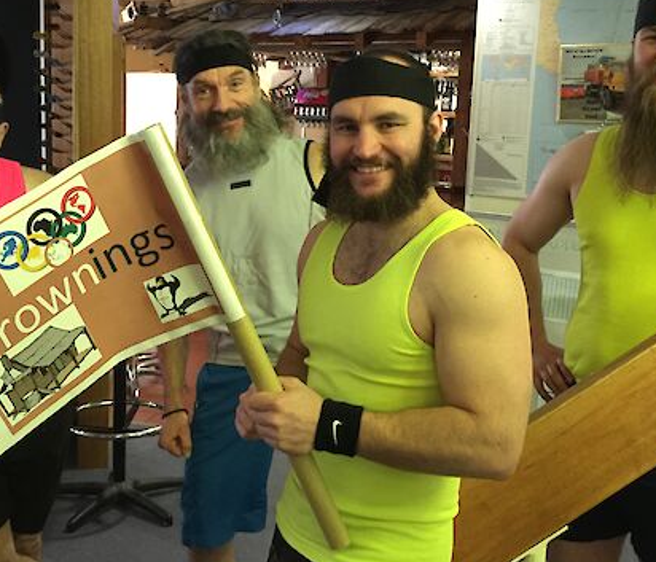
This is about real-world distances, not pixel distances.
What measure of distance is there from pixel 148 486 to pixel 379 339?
8.81ft

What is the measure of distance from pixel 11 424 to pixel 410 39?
5.70 meters

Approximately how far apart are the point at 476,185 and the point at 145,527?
202cm

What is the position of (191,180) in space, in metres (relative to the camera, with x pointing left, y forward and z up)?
(0.37, 2.29, 0.27)

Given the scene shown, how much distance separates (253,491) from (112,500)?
1.40 metres

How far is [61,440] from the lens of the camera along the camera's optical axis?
2.21m

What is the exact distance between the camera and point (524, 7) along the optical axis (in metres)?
3.53

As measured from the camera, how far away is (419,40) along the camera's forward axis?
6.27 m

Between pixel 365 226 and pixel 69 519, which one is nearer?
pixel 365 226

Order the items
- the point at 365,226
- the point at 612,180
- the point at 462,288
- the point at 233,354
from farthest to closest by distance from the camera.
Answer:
the point at 233,354, the point at 612,180, the point at 365,226, the point at 462,288

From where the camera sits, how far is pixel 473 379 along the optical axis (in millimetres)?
1105

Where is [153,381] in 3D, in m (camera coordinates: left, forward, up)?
(1.10, 5.30, -0.63)

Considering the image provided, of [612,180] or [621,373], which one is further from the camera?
[612,180]

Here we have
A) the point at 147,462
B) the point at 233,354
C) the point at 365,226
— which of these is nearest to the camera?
the point at 365,226

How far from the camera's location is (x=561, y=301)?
3.64 meters

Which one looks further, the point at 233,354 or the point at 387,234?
the point at 233,354

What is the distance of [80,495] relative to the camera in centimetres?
356

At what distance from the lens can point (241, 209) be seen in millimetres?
2216

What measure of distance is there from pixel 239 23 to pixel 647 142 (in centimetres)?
626

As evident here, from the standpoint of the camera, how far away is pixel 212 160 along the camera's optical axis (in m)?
2.23

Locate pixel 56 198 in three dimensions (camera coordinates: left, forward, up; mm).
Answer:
(367, 1133, 112)

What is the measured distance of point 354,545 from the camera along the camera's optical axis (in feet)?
4.09

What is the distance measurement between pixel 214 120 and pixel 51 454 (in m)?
0.97
